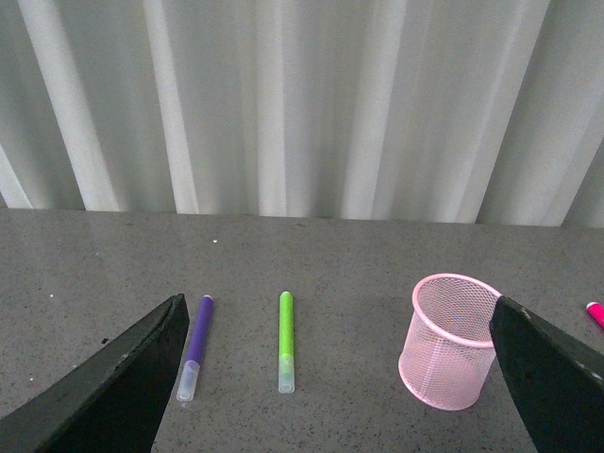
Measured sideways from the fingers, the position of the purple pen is 12cm left.
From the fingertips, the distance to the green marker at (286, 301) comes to 37cm.
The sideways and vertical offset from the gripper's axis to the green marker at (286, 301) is 3cm left and 23cm down.
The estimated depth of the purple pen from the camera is 37cm.
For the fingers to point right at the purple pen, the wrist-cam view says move down.
